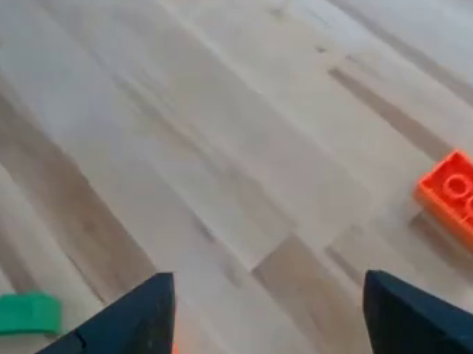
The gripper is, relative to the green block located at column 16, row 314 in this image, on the right.
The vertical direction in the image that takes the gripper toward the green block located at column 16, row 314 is down.
